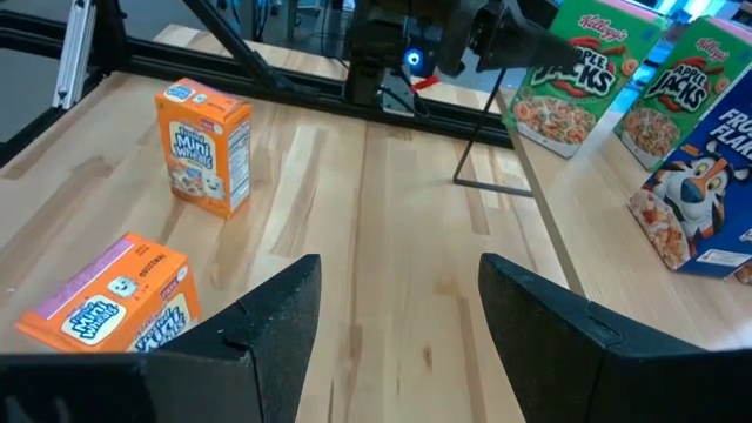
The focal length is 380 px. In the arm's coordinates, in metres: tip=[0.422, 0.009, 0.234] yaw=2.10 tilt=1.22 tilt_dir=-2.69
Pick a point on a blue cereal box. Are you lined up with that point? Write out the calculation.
Blue cereal box: at (690, 206)
Spot straight below the gripper: below the picture
Offset right in the picture ~ 0.219 m
Offset up in the picture ~ 0.129 m
Picture right, in the arm's axes = (cos(yaw), sin(yaw)) = (cos(2.10), sin(2.10)) = (-0.505, 0.863)
Picture up, in the arm's axes = (-sin(yaw), cos(yaw)) = (-0.863, -0.505)
Move = offset right * picture right + offset up * picture up = 0.219 * (-0.505, 0.863) + 0.129 * (-0.863, -0.505) = (-0.222, 0.124) m
New position = tip + move = (0.422, 0.009) + (-0.222, 0.124) = (0.200, 0.133) m
Length of the move = sqrt((-0.222)**2 + 0.124**2) = 0.254 m
Lined up (within 0.02 m)? 0.254 >= 0.02, so no
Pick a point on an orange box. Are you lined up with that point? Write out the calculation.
Orange box: at (202, 116)
Spot straight below the gripper: below the picture
Offset right in the picture ~ -0.144 m
Offset up in the picture ~ 0.233 m
Picture right, in the arm's axes = (cos(yaw), sin(yaw)) = (cos(2.10), sin(2.10)) = (-0.505, 0.863)
Picture up, in the arm's axes = (-sin(yaw), cos(yaw)) = (-0.863, -0.505)
Move = offset right * picture right + offset up * picture up = -0.144 * (-0.505, 0.863) + 0.233 * (-0.863, -0.505) = (-0.128, -0.242) m
New position = tip + move = (0.422, 0.009) + (-0.128, -0.242) = (0.294, -0.233) m
Length of the move = sqrt((-0.128)**2 + (-0.242)**2) = 0.274 m
Lined up (within 0.02 m)? 0.274 >= 0.02, so no
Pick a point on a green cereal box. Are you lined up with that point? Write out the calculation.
Green cereal box: at (709, 58)
Spot straight below the gripper: below the picture
Offset right in the picture ~ 0.272 m
Offset up in the picture ~ 0.256 m
Picture right, in the arm's axes = (cos(yaw), sin(yaw)) = (cos(2.10), sin(2.10)) = (-0.505, 0.863)
Picture up, in the arm's axes = (-sin(yaw), cos(yaw)) = (-0.863, -0.505)
Move = offset right * picture right + offset up * picture up = 0.272 * (-0.505, 0.863) + 0.256 * (-0.863, -0.505) = (-0.358, 0.105) m
New position = tip + move = (0.422, 0.009) + (-0.358, 0.105) = (0.064, 0.114) m
Length of the move = sqrt((-0.358)**2 + 0.105**2) = 0.373 m
Lined up (within 0.02 m)? 0.373 >= 0.02, so no
